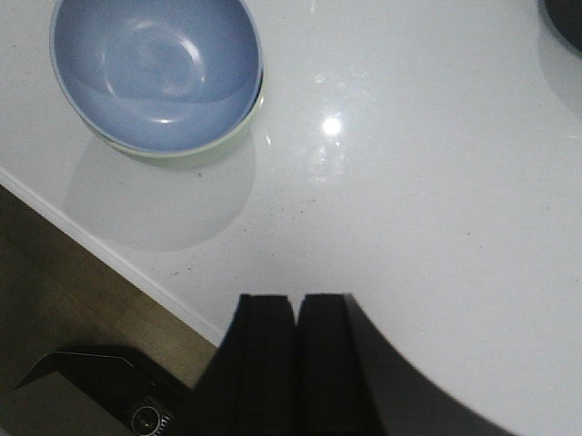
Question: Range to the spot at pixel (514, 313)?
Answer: approx. 31.7 cm

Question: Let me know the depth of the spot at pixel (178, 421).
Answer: approx. 7.3 cm

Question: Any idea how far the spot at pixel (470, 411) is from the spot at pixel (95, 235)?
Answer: approx. 30.8 cm

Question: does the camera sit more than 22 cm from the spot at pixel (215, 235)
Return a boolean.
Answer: true

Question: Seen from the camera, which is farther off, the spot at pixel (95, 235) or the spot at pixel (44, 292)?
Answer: the spot at pixel (44, 292)

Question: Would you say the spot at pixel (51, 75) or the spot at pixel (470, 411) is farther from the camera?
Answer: the spot at pixel (51, 75)

